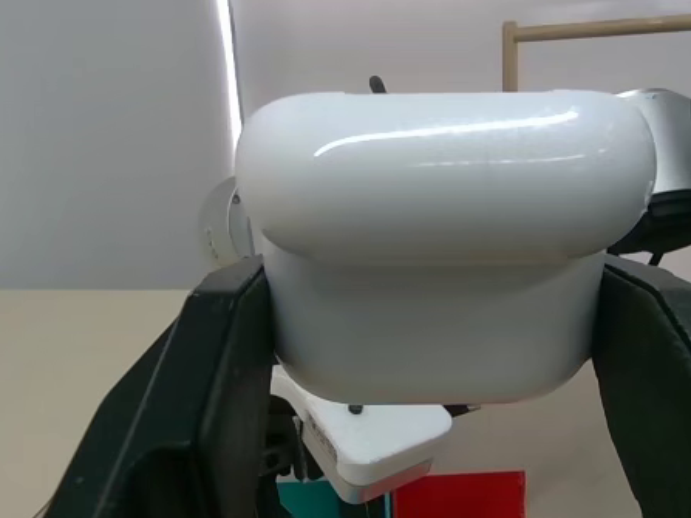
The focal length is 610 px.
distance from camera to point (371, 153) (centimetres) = 7
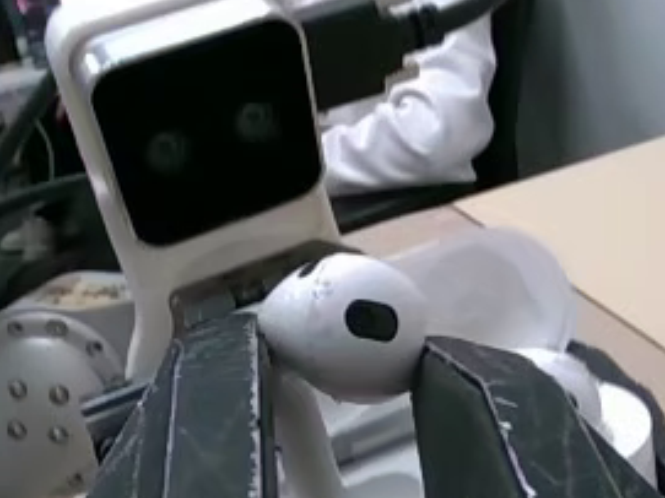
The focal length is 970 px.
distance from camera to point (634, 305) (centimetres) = 58
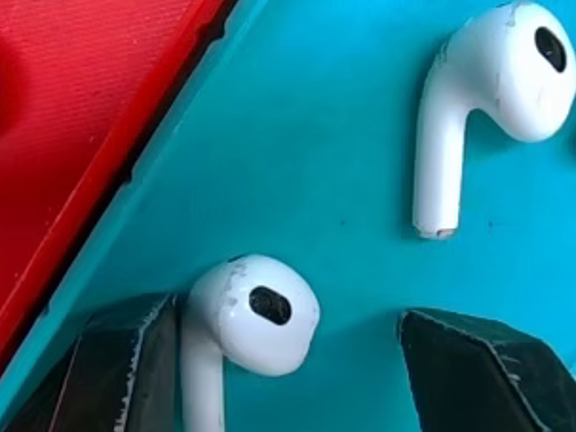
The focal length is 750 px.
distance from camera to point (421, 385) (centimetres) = 10
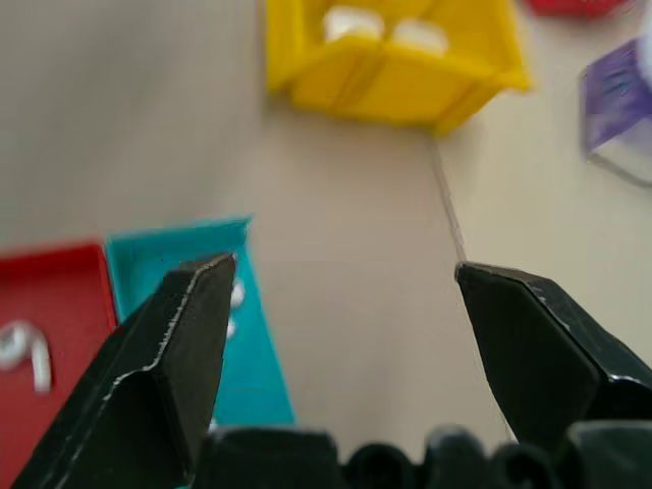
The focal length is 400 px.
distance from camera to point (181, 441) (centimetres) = 6
